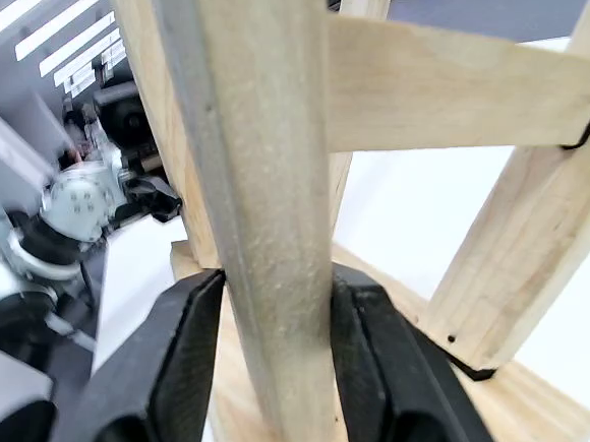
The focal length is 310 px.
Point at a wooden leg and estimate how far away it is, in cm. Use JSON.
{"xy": [545, 212], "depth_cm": 12.1}
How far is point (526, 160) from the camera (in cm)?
12.1
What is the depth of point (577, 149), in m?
0.108
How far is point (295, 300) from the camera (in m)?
0.081
